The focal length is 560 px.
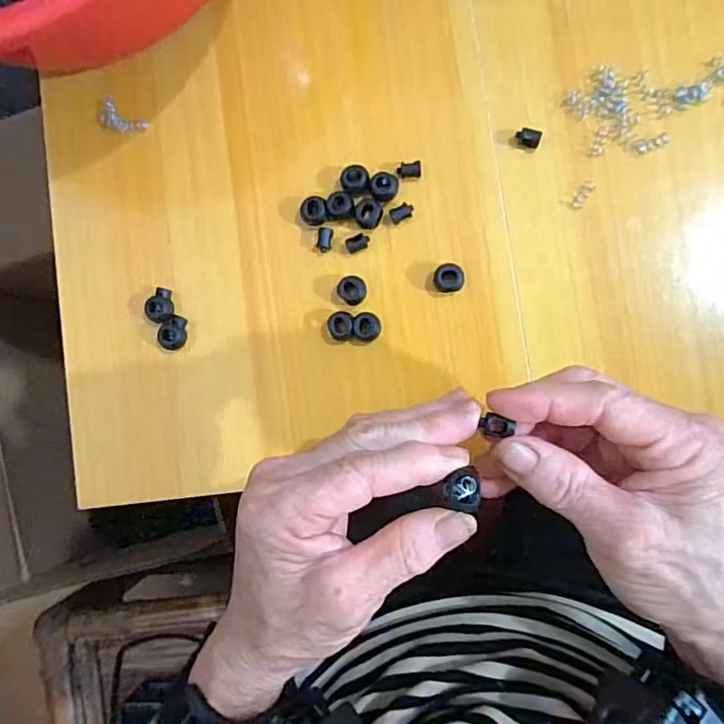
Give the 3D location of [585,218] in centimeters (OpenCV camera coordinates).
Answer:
(13.1, -8.4, 32.7)

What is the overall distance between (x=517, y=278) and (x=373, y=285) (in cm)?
8.6

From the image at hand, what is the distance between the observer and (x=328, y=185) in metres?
0.35

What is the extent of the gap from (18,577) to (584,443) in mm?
738

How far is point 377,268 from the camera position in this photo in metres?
0.34

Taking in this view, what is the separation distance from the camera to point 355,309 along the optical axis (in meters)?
0.34

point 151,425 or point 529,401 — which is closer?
point 529,401

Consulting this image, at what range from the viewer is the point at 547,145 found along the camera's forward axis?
1.089 feet

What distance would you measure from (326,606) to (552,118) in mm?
295

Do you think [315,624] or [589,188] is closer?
[315,624]

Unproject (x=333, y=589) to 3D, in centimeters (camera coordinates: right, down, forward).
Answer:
(-1.0, 8.4, 20.6)

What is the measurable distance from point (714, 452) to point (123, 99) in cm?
40.0

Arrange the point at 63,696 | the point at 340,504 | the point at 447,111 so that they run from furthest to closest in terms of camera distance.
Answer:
1. the point at 63,696
2. the point at 447,111
3. the point at 340,504

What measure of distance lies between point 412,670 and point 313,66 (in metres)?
0.38

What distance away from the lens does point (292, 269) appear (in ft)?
1.16

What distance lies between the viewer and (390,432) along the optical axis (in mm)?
230

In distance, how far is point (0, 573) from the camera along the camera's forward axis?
0.68 metres

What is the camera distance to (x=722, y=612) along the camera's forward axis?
0.21 metres

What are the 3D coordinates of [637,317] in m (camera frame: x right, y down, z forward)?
(0.158, -0.025, 0.320)

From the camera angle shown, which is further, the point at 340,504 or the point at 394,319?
the point at 394,319

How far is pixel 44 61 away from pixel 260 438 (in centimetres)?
29.1

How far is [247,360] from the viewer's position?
0.35m

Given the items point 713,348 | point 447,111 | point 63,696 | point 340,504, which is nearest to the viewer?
point 340,504
